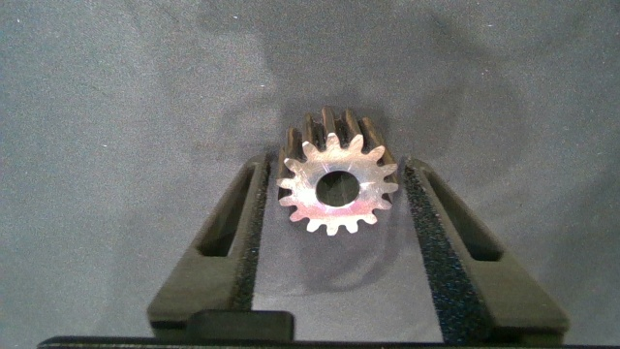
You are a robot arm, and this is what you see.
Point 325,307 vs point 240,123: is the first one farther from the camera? Yes.
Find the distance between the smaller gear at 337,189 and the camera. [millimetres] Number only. 113
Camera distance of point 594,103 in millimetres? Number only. 119
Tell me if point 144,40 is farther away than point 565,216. No.
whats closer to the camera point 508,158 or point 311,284 point 508,158
